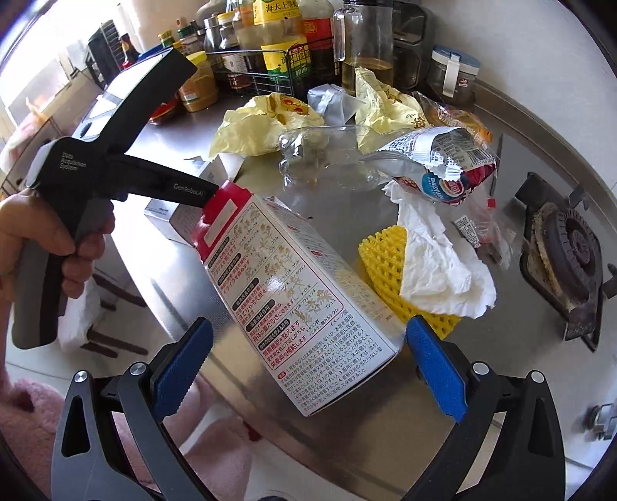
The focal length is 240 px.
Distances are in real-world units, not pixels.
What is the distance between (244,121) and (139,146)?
11.35 inches

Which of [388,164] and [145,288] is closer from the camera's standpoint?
[388,164]

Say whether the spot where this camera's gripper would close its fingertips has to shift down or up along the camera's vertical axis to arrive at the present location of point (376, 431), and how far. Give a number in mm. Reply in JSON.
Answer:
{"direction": "down", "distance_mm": 89}

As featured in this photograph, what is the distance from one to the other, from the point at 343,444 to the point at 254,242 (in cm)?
15.1

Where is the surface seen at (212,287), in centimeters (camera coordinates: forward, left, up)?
(18.9, 8.1, -2.9)

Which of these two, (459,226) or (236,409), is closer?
(236,409)

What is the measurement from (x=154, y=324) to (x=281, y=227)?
4.048ft

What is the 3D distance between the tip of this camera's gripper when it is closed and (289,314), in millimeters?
20

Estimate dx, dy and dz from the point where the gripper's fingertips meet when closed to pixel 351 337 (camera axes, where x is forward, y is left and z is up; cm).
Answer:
(-3.1, -1.8, 0.0)

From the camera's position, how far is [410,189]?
0.587 ft

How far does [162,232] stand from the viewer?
0.209m

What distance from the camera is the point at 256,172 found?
0.808 ft

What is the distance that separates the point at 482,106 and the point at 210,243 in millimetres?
515

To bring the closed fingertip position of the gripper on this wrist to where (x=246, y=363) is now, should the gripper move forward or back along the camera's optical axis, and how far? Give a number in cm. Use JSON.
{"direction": "forward", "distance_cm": 3.0}

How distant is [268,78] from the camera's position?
28.8 centimetres

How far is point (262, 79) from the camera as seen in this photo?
0.298 m

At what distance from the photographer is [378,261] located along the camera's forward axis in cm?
15.9

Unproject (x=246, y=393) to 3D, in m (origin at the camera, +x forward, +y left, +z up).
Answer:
(0.148, 0.045, -0.103)

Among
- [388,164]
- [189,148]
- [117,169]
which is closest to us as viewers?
[117,169]

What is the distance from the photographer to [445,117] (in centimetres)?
21.4

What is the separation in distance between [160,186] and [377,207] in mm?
179

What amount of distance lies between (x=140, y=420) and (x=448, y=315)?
0.163 metres

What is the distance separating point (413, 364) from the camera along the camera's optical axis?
14.6 centimetres

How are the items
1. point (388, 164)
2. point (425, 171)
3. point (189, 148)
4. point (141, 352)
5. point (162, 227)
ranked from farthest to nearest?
1. point (141, 352)
2. point (189, 148)
3. point (162, 227)
4. point (388, 164)
5. point (425, 171)

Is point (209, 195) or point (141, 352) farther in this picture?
point (141, 352)

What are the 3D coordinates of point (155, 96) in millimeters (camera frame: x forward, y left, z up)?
(101, 95, 98)

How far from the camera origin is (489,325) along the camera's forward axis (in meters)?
0.140
